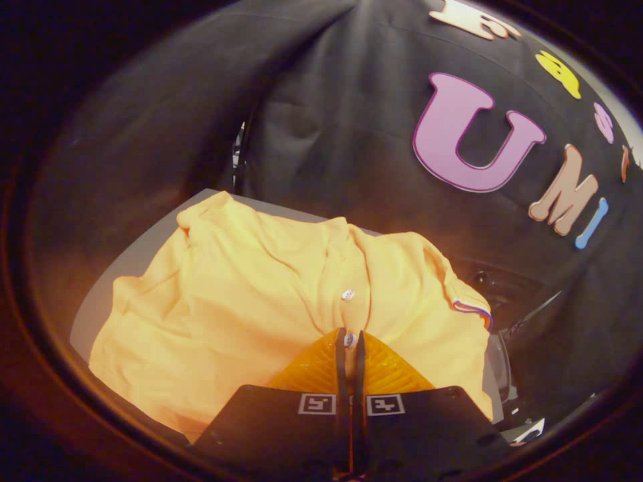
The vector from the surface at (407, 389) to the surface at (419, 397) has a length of 14 mm.
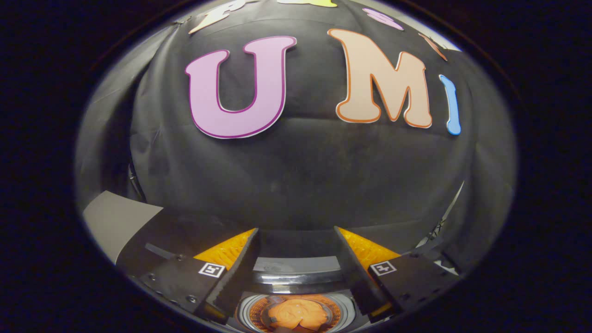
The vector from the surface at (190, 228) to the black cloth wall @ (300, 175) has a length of 484 mm.
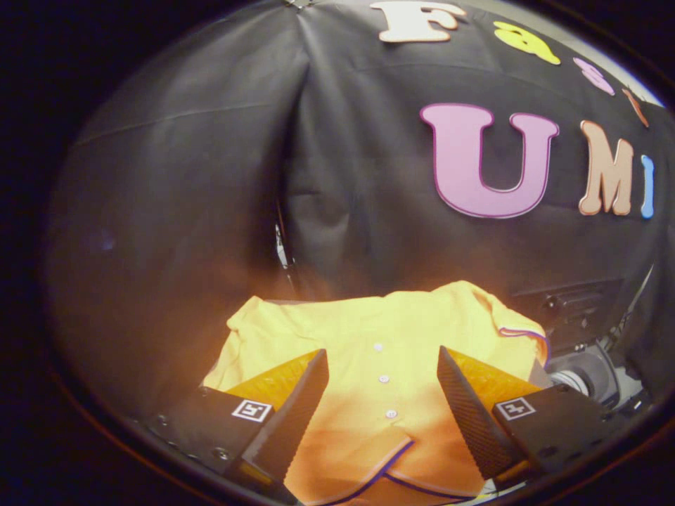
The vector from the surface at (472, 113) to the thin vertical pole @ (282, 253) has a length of 542 mm.
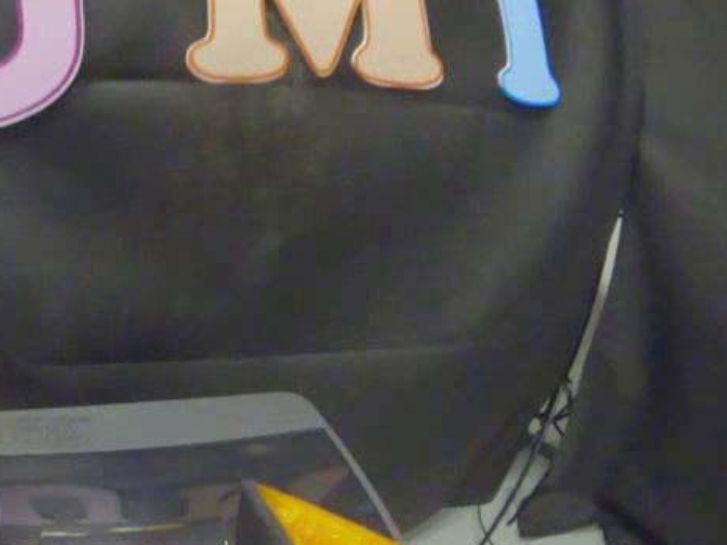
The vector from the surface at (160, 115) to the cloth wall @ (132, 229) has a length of 147 mm.
